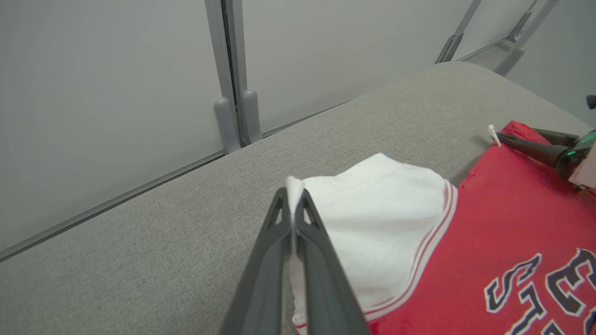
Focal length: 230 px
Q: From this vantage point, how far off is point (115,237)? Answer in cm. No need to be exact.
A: 21cm.
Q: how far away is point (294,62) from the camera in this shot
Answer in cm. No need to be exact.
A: 58cm.
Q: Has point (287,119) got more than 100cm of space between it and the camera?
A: No.
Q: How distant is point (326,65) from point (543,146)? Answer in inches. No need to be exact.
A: 21in.
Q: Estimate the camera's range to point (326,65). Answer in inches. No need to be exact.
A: 26in.
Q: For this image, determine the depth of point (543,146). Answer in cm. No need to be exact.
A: 27cm.
